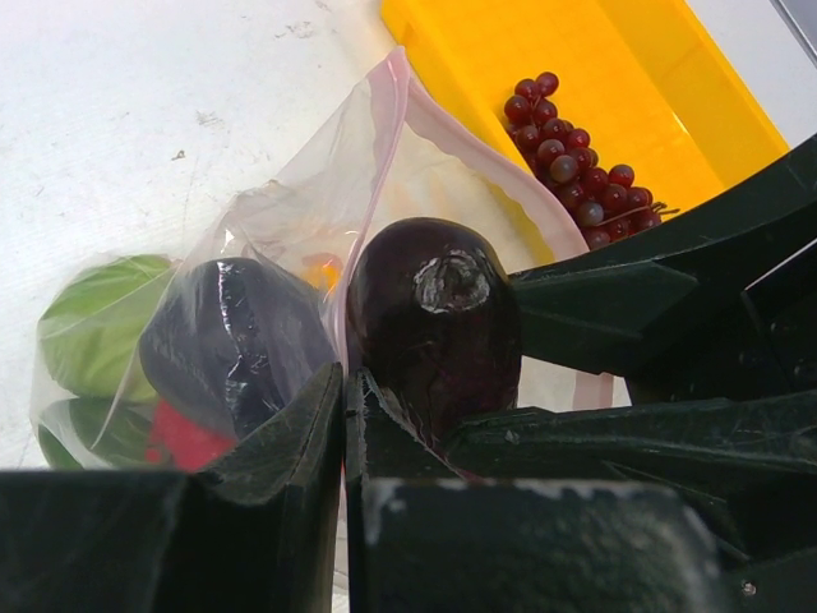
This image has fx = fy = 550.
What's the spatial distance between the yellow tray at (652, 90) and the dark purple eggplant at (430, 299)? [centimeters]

Somewhere around 52.4cm.

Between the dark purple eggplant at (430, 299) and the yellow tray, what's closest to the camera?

The dark purple eggplant is closer.

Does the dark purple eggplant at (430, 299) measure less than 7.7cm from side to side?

Yes.

